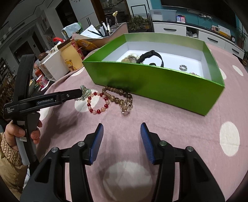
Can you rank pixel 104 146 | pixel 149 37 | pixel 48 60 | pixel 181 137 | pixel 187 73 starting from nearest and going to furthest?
pixel 187 73 → pixel 181 137 → pixel 104 146 → pixel 149 37 → pixel 48 60

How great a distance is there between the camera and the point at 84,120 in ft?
0.60

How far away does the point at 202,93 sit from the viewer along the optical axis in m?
0.10

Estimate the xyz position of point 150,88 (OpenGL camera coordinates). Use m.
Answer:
(0.047, 0.020, -0.154)

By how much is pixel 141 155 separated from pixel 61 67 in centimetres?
44.1

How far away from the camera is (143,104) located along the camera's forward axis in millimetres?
173

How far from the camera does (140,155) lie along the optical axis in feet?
0.40

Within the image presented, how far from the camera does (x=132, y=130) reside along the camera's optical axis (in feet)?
0.49

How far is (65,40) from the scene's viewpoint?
0.26m

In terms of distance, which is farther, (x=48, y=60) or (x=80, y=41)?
(x=80, y=41)

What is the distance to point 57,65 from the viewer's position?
12.91 inches

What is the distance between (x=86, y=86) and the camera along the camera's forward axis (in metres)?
0.26

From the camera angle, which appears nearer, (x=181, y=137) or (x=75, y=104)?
(x=181, y=137)

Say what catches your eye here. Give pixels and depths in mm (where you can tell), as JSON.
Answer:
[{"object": "ring", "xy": [183, 68]}, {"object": "brown bead bracelet", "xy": [117, 96]}, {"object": "green box", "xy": [154, 81], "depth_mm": 135}, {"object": "black watch", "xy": [151, 54], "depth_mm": 158}]

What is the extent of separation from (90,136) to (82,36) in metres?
0.42

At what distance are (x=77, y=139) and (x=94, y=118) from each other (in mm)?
56

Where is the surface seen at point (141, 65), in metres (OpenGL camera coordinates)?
(0.027, 0.049, -0.126)

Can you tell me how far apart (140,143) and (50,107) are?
0.29m
